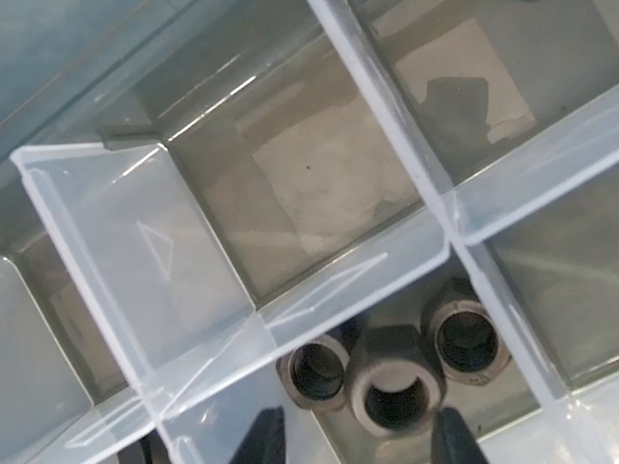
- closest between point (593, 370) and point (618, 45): point (618, 45)
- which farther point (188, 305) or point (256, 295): point (256, 295)
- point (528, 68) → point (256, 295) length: 11 cm
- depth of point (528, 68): 12 cm
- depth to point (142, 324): 12 cm
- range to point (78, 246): 11 cm
